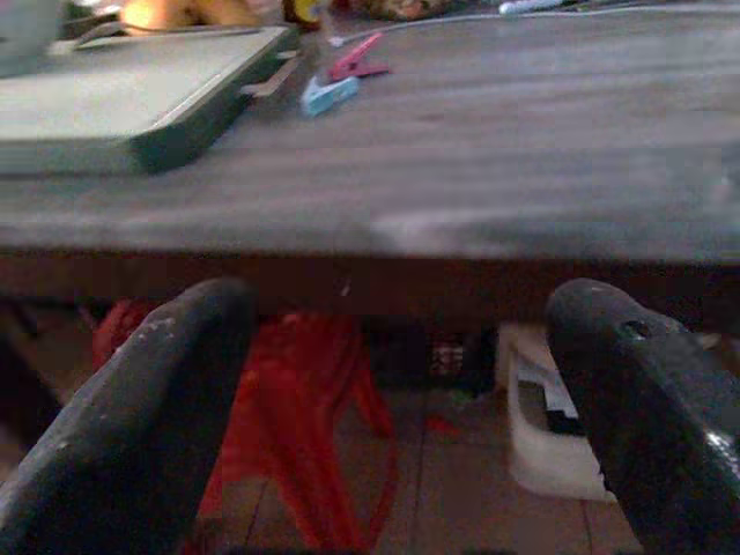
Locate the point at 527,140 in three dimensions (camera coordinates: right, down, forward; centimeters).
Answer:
(8.1, -7.0, 24.8)

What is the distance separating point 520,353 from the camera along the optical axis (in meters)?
0.71

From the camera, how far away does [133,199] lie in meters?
0.23

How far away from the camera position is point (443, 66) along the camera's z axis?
36.1cm

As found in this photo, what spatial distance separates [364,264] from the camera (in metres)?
0.21

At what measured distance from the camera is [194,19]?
1.557 ft

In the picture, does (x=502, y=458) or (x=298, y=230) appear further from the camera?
(x=502, y=458)

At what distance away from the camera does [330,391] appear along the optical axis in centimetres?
49.6

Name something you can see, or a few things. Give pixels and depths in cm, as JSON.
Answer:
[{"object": "red stool", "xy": [301, 428], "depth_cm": 47.3}]

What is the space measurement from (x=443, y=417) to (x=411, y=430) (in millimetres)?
66

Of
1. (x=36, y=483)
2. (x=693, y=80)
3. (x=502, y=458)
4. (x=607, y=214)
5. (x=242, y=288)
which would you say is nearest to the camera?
(x=36, y=483)

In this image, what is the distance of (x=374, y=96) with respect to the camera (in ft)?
1.05

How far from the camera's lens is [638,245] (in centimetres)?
18.3

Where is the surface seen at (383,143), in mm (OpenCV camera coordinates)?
(5, -71, 260)

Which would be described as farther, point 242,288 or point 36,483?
point 242,288

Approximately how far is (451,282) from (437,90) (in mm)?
168

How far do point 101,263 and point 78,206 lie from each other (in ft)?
0.10

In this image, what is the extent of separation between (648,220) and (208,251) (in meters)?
0.18
